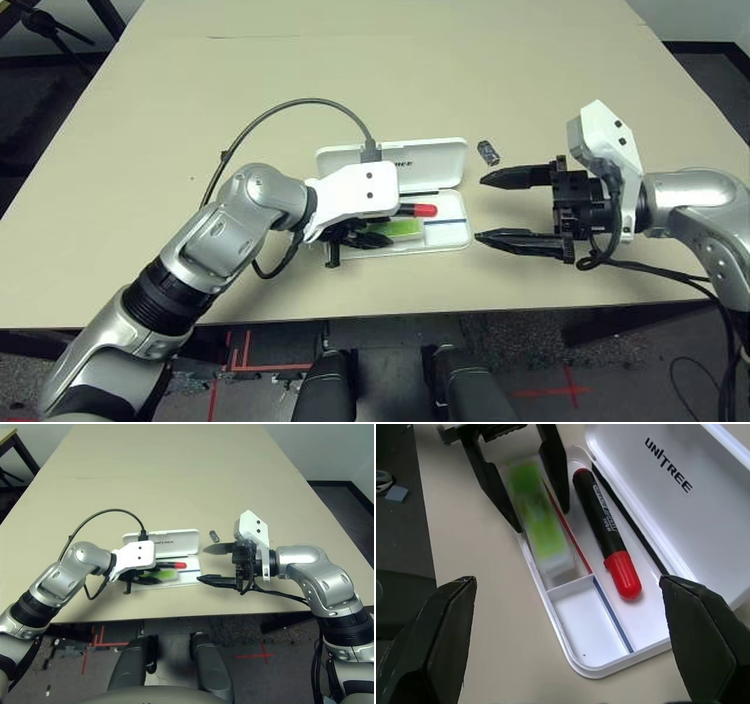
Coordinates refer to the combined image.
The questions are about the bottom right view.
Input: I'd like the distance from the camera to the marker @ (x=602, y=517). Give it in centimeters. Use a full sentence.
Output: Looking through the camera, the marker @ (x=602, y=517) is about 24.4 centimetres away.
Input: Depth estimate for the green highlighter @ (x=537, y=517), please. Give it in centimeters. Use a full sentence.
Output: In camera coordinates, the green highlighter @ (x=537, y=517) has a depth of 23.4 centimetres.
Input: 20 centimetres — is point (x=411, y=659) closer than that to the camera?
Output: Yes.
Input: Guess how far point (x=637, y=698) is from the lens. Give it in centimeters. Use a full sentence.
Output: The distance between the lens and point (x=637, y=698) is 19.0 centimetres.
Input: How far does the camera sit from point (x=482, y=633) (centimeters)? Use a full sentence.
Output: The distance between the lens and point (x=482, y=633) is 21.4 centimetres.
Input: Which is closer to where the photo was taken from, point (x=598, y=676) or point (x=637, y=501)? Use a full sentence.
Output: Comparing point (x=598, y=676) with point (x=637, y=501), the nearer to the camera is point (x=598, y=676).
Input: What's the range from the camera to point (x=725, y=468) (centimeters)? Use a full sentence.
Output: Point (x=725, y=468) lies at roughly 16.7 centimetres from the camera.
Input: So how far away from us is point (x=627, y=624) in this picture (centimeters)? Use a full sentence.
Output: The depth of point (x=627, y=624) is 21.0 centimetres.
